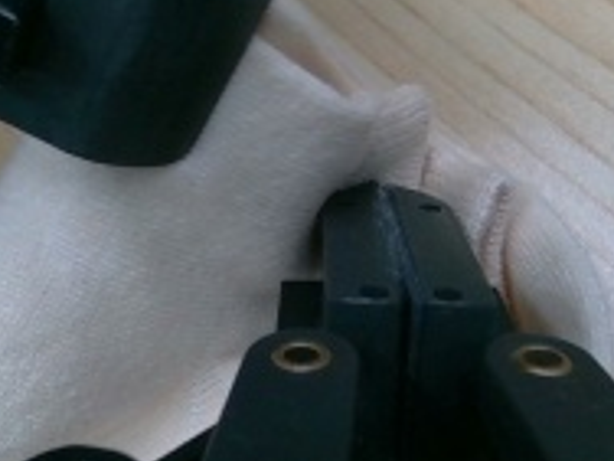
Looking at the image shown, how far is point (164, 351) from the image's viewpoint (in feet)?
0.30

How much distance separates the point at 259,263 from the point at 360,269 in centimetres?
1.5

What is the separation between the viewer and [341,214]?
9.3 cm

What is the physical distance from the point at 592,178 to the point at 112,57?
0.289 ft

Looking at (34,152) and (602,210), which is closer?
(34,152)

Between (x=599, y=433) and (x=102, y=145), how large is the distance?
53 millimetres

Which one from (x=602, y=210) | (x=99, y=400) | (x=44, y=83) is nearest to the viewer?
(x=44, y=83)

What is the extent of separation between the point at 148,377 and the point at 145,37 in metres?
0.05

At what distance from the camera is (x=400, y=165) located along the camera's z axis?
0.10 meters

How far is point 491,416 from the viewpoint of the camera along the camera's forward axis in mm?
68

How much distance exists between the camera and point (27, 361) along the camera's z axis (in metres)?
0.09

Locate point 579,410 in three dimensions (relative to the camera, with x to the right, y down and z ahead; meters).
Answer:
(0.024, 0.016, 0.063)

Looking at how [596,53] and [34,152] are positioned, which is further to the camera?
[596,53]

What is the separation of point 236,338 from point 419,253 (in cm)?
3.0

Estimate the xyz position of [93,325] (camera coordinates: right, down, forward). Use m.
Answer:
(-0.027, 0.012, 0.092)

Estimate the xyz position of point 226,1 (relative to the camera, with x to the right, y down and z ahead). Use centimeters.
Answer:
(-0.7, -2.1, 6.5)

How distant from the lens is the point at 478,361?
75 millimetres

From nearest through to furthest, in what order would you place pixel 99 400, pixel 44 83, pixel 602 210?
pixel 44 83 < pixel 99 400 < pixel 602 210

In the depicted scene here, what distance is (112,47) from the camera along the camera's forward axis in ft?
0.21

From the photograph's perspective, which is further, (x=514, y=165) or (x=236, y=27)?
(x=514, y=165)

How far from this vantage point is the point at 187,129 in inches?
2.86

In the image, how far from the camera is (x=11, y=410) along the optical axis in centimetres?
9.0

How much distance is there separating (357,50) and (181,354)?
75mm
